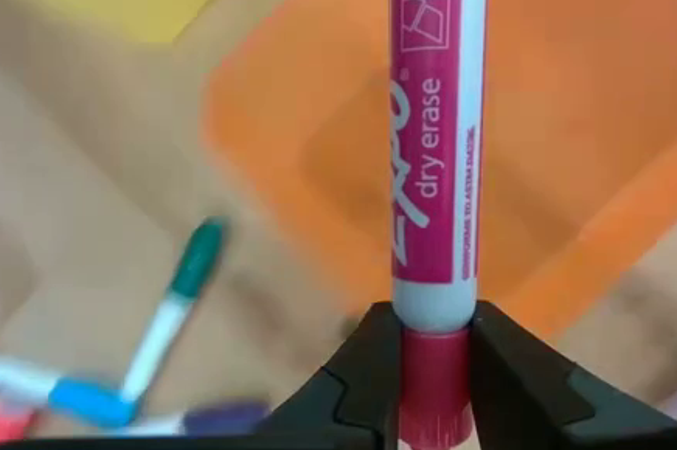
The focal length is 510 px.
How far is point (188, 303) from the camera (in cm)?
21.7
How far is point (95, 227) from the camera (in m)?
0.233
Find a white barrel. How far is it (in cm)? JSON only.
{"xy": [156, 348], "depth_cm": 21.7}
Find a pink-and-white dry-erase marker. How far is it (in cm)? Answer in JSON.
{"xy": [435, 140], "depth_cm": 8.6}
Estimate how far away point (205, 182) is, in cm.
22.7
